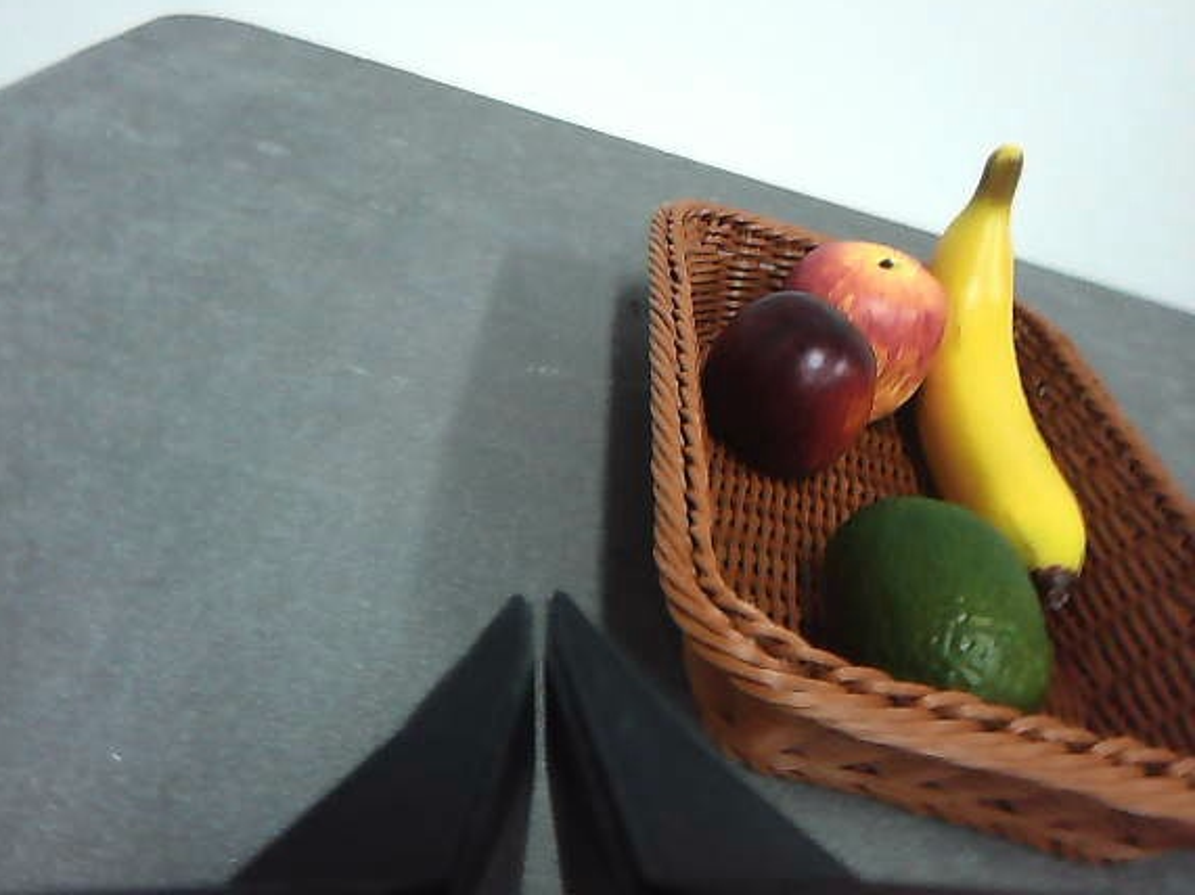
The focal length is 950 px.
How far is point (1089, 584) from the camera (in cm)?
33.8
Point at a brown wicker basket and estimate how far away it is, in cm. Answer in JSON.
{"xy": [1091, 778], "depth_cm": 21.1}
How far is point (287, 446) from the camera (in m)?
0.315
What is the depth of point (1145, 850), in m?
0.251
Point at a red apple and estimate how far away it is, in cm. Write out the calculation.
Pixel: (875, 283)
Edge pixels: (834, 240), (922, 378)
Size in pixels = √((922 - 834)² + (378 - 240)²) = 164 px
True size ≈ 6.8 cm
Depth = focal length × true size / size in pixels = 950 × 6.8 / 164 = 39.4 cm
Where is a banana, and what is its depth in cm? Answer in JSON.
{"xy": [988, 454], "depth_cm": 35.5}
